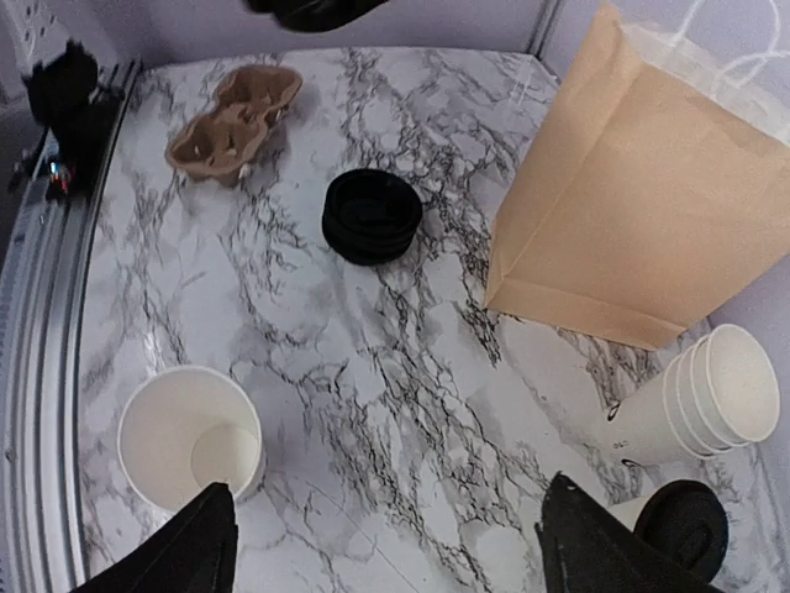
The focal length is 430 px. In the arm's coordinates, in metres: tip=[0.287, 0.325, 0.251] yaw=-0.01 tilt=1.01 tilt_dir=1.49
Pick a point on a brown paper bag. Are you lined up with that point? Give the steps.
Brown paper bag: at (646, 209)
Where the gripper would land, going straight down: (353, 523)
Error right in the picture ≈ 0.186 m
Error up in the picture ≈ 0.175 m
Picture right, in the arm's axes = (cos(yaw), sin(yaw)) = (cos(-0.01), sin(-0.01)) = (1.000, -0.010)
Picture up, in the arm's axes = (-sin(yaw), cos(yaw)) = (0.010, 1.000)
Move = error right × picture right + error up × picture up = 0.186 × (1.000, -0.010) + 0.175 × (0.010, 1.000) = (0.188, 0.173) m
New position = tip + move = (0.287, 0.325) + (0.188, 0.173) = (0.475, 0.498) m
Length of the move = √(0.188² + 0.173²) = 0.255 m
Lined up (within 0.02 m)? 0.255 ≥ 0.02, so no
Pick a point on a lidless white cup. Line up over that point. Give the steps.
Lidless white cup: at (736, 386)
Where the gripper would land, going straight down: (353, 523)
Error right in the picture ≈ 0.264 m
Error up in the picture ≈ 0.057 m
Picture right, in the arm's axes = (cos(yaw), sin(yaw)) = (cos(-0.01), sin(-0.01)) = (1.000, -0.010)
Picture up, in the arm's axes = (-sin(yaw), cos(yaw)) = (0.010, 1.000)
Move = error right × picture right + error up × picture up = 0.264 × (1.000, -0.010) + 0.057 × (0.010, 1.000) = (0.265, 0.054) m
New position = tip + move = (0.287, 0.325) + (0.265, 0.054) = (0.552, 0.379) m
Length of the move = √(0.265² + 0.054²) = 0.270 m
Lined up to begin with (within 0.02 m)? 0.270 ≥ 0.02, so no
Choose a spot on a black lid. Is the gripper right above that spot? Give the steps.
Black lid: at (372, 209)
Where the gripper would land, going straight down: (353, 523)
Error right in the picture ≈ 0.009 m
Error up in the picture ≈ 0.274 m
Picture right, in the arm's axes = (cos(yaw), sin(yaw)) = (cos(-0.01), sin(-0.01)) = (1.000, -0.010)
Picture up, in the arm's axes = (-sin(yaw), cos(yaw)) = (0.010, 1.000)
Move = error right × picture right + error up × picture up = 0.009 × (1.000, -0.010) + 0.274 × (0.010, 1.000) = (0.012, 0.274) m
New position = tip + move = (0.287, 0.325) + (0.012, 0.274) = (0.299, 0.599) m
Length of the move = √(0.012² + 0.274²) = 0.274 m
Lined up (within 0.02 m)? 0.274 ≥ 0.02, so no
